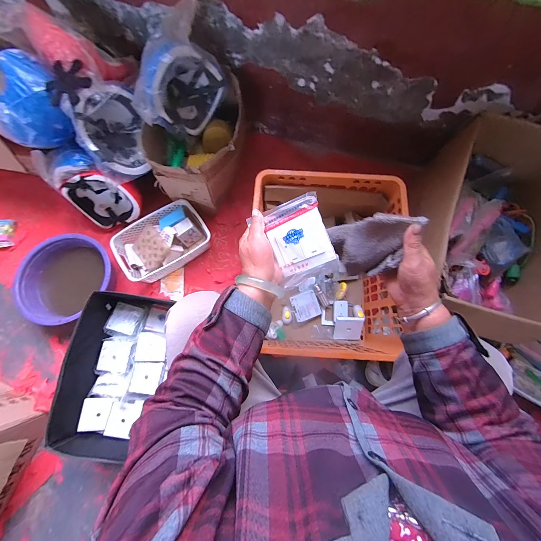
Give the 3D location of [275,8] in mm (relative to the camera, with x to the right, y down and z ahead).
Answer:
(12, -653, 606)

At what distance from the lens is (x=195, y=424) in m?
0.268

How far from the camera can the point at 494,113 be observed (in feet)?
2.319

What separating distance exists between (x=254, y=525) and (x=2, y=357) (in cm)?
114.6

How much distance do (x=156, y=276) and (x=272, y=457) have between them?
31.18 inches

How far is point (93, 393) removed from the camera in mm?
724

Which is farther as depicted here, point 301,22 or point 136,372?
point 136,372

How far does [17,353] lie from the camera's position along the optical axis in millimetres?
838

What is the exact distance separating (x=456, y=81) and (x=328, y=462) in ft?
3.167

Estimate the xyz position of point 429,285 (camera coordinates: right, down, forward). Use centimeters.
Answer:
(21.6, 2.0, 33.1)

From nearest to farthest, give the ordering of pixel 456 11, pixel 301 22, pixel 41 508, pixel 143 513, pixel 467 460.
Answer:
pixel 143 513, pixel 467 460, pixel 456 11, pixel 301 22, pixel 41 508

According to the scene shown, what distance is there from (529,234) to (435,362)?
0.664 metres

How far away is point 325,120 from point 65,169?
86.0 centimetres

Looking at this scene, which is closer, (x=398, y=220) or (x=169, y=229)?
(x=398, y=220)

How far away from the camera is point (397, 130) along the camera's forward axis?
0.842 meters

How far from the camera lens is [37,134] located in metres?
0.656

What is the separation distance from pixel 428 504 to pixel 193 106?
3.219 ft

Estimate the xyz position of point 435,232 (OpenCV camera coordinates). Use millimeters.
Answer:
(421, -98, 622)

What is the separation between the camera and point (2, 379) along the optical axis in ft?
2.672

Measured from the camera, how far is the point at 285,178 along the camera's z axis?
0.665 metres

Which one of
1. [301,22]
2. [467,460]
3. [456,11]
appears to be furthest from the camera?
[301,22]

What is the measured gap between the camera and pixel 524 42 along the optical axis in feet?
1.926

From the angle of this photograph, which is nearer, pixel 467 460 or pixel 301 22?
pixel 467 460
